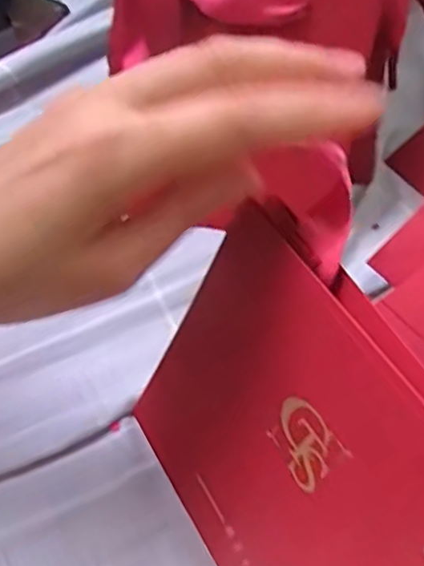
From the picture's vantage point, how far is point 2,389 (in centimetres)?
29.5

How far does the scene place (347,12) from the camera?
1.064ft

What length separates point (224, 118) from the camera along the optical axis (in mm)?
170

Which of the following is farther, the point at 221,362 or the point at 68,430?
the point at 68,430

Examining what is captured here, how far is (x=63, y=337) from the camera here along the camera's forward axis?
1.035 ft

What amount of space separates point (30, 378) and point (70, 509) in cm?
7.1

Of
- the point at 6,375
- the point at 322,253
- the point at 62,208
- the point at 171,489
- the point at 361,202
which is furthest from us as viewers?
the point at 361,202

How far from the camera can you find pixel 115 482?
0.896 ft

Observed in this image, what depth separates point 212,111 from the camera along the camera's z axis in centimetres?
16.9

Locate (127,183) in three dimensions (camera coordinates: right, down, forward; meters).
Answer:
(-0.024, -0.028, 0.167)

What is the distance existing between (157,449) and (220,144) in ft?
0.515

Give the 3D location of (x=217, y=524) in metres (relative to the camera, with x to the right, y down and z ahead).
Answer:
(0.002, 0.101, 0.249)

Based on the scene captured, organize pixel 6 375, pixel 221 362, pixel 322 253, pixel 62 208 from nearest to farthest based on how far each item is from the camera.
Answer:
1. pixel 62 208
2. pixel 322 253
3. pixel 221 362
4. pixel 6 375

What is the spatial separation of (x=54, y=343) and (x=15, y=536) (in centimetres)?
9.9

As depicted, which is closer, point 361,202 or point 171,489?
point 171,489

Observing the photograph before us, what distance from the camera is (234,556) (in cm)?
24.4

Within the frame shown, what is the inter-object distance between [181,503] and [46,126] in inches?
7.01

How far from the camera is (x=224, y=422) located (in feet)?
0.801

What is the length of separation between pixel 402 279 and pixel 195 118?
6.61 inches

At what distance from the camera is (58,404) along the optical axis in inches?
11.48

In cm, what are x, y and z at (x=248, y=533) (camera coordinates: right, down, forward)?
(1.4, 10.0, 24.0)

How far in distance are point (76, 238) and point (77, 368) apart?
0.148 meters

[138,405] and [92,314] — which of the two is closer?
[138,405]
